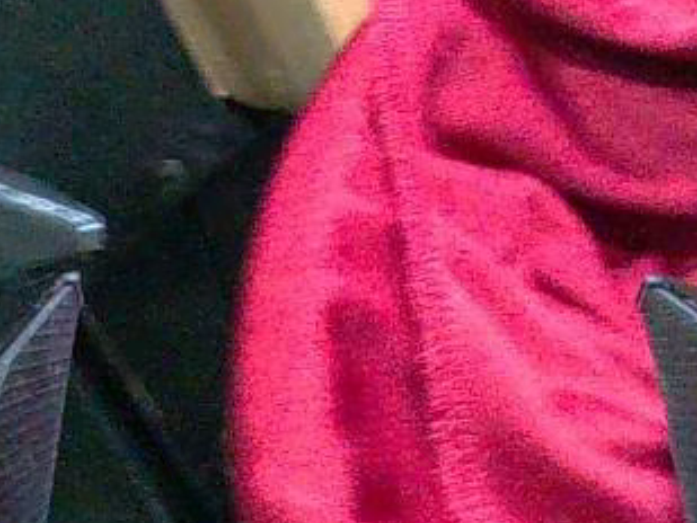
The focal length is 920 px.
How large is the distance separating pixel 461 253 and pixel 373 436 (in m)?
0.035

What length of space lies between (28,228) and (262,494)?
0.074 meters

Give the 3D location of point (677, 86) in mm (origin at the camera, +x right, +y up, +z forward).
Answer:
(65, 35, 185)

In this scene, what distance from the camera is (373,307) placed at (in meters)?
0.139

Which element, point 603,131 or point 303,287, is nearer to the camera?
point 303,287

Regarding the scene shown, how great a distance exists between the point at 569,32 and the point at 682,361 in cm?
9.6

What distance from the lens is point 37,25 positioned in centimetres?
28.8

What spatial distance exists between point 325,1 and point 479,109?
52 mm

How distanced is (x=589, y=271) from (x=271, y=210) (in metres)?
0.056

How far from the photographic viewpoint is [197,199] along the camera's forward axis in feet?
1.079

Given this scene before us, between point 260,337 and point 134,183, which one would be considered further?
point 134,183

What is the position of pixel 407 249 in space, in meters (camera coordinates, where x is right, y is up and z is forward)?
(0.009, 0.002, 0.146)

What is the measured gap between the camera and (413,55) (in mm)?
166

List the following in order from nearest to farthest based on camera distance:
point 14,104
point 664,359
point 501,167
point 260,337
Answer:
point 664,359
point 260,337
point 501,167
point 14,104

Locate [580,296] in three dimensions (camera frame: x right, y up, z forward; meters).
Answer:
(0.039, -0.006, 0.157)

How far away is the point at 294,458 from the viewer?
119 millimetres

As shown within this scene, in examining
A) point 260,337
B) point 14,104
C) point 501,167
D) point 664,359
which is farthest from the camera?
point 14,104

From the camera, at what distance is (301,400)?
0.124 m

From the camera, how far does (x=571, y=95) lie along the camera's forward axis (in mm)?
182

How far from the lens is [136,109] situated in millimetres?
307

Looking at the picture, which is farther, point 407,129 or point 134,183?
point 134,183

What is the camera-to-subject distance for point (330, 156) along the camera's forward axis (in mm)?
152

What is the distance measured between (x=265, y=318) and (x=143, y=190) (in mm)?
190
